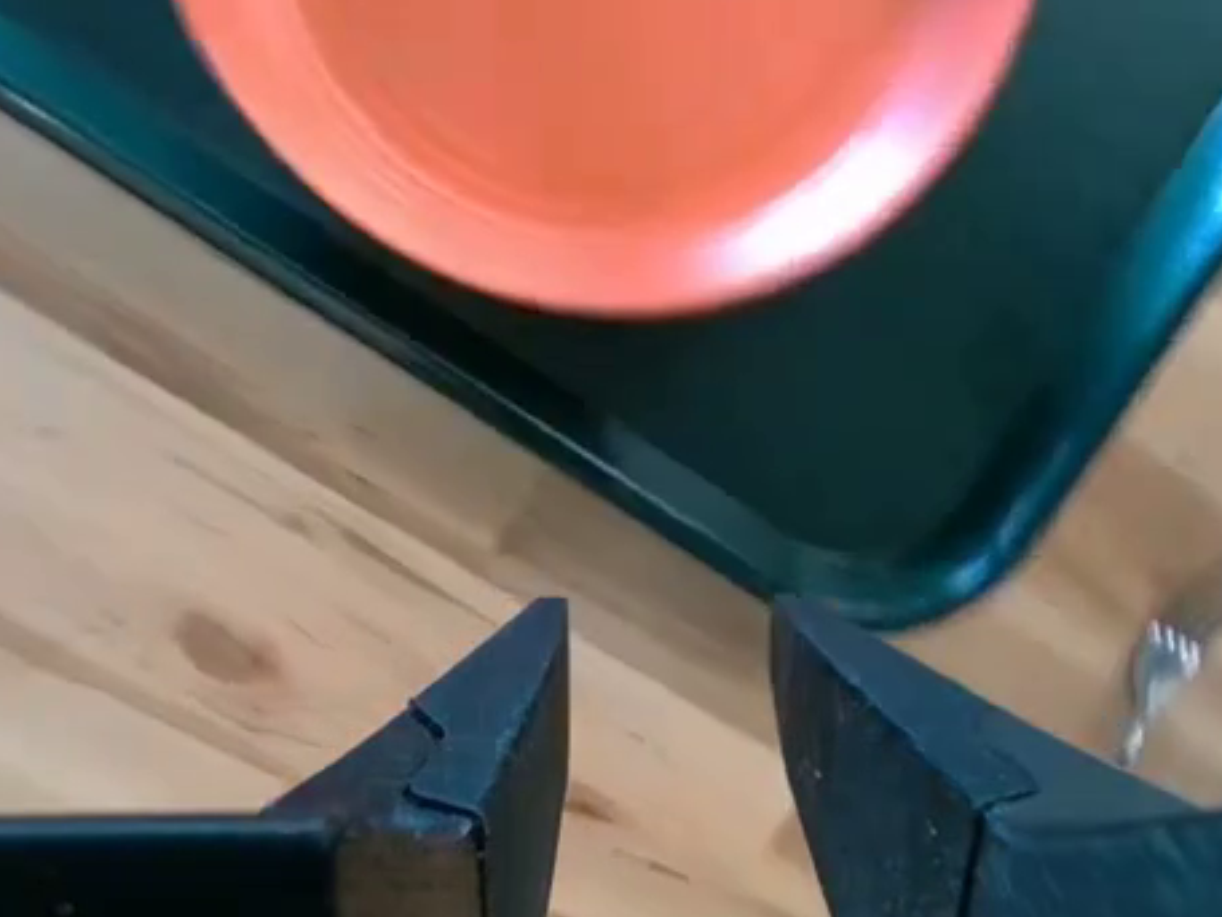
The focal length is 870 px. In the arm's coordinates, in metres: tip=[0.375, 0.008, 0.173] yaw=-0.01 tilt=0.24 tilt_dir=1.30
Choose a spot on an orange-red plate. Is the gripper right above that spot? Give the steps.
Orange-red plate: pixel (620, 156)
Spot straight below the gripper: (597, 475)
Gap right in the picture ≈ 0.007 m
Gap up in the picture ≈ 0.100 m
Picture right, in the arm's axes = (cos(yaw), sin(yaw)) = (cos(-0.01), sin(-0.01)) = (1.000, -0.010)
Picture up, in the arm's axes = (-sin(yaw), cos(yaw)) = (0.010, 1.000)
Move = gap right × picture right + gap up × picture up = 0.007 × (1.000, -0.010) + 0.100 × (0.010, 1.000) = (0.008, 0.100) m
Goal = tip + move = (0.375, 0.008) + (0.008, 0.100) = (0.383, 0.108) m
Length of the move = √(0.008² + 0.100²) = 0.100 m
Lined up (within 0.02 m)? 0.100 ≥ 0.02, so no
